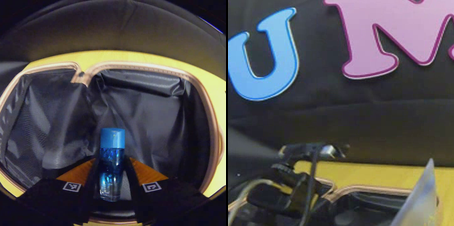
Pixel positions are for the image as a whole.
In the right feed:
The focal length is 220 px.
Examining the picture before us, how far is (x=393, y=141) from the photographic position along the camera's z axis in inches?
19.62

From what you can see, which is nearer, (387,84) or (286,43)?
(387,84)

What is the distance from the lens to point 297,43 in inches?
20.18

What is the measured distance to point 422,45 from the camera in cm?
36.6

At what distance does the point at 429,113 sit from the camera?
16.35 inches

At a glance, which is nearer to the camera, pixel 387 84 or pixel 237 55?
pixel 387 84

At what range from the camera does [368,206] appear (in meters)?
0.396

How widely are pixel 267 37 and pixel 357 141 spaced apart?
1.357 ft

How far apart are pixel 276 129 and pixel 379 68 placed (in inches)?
15.77

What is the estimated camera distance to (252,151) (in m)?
0.781

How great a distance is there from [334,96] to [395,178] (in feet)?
0.907

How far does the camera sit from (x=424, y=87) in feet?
1.299

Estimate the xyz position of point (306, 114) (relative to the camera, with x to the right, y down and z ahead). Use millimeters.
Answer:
(-95, 1, 582)

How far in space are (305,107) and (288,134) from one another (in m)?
0.138

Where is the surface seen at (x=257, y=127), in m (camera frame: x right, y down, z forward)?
(-0.293, 0.040, 0.713)

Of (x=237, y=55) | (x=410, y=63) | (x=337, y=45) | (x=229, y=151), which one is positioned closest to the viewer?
(x=410, y=63)

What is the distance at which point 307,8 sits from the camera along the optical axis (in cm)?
47.2
